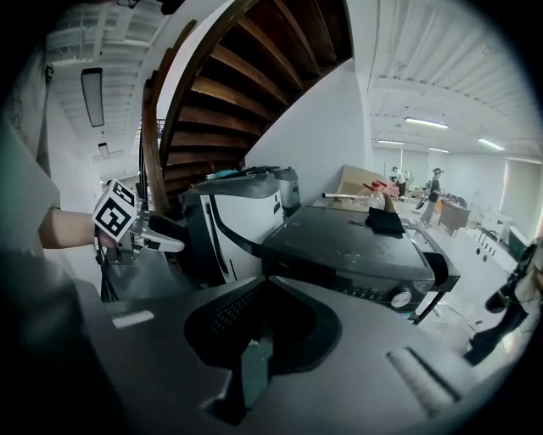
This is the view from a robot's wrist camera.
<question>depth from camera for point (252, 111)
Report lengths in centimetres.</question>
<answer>Around 116.5cm</answer>
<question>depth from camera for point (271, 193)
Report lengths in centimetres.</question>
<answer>Around 76.4cm</answer>
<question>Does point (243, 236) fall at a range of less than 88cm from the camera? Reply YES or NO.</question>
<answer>YES</answer>
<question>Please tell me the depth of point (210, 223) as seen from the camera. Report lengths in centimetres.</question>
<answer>Around 73.0cm</answer>
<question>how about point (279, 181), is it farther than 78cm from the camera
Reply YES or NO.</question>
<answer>YES</answer>
